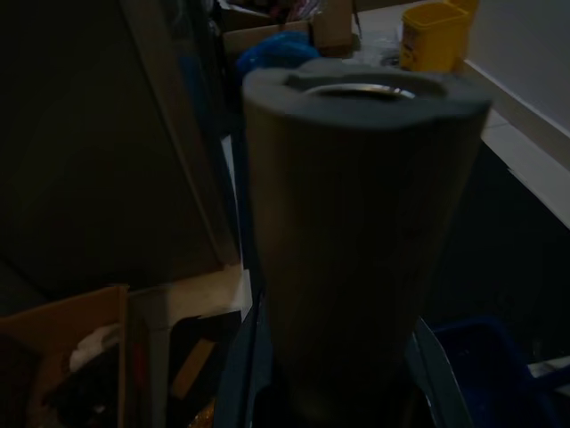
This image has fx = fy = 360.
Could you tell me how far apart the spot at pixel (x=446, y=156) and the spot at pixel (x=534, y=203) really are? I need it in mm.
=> around 1280 millimeters
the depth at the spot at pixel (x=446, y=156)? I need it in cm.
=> around 6.1 centimeters
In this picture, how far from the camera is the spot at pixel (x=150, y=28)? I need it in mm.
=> around 596 millimeters
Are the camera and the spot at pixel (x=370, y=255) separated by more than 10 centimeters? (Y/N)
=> N
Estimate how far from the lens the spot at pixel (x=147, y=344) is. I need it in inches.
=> around 35.7 inches
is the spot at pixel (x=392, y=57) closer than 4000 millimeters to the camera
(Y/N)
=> Y
